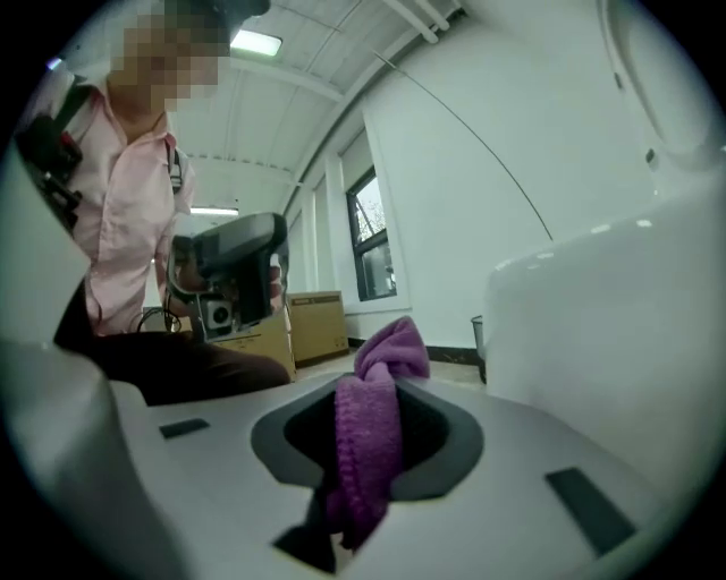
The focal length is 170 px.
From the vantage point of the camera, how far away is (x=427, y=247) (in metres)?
1.00

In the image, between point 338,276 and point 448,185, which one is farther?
point 338,276

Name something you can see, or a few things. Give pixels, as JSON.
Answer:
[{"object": "cloth", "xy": [369, 443]}]

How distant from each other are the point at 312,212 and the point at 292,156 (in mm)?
988

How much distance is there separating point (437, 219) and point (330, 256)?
5.194 ft

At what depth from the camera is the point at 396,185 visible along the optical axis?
1.16m

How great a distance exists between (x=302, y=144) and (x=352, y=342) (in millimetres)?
2848

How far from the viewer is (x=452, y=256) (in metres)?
0.88

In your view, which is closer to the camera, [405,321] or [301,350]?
[405,321]

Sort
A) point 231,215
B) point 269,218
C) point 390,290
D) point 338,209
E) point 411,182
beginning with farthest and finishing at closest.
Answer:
point 231,215
point 338,209
point 390,290
point 411,182
point 269,218

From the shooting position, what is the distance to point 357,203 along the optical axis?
2.01m

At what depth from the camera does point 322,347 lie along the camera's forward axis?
1281 millimetres

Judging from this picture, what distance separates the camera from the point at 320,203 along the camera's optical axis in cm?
249.9

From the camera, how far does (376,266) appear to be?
72.99 inches

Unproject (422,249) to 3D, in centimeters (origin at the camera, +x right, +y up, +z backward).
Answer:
(33.5, 22.7, -102.7)

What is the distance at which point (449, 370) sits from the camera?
0.75m

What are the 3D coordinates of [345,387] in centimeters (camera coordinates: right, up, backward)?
(-1.2, -5.3, -8.2)

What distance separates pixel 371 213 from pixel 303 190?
1637mm
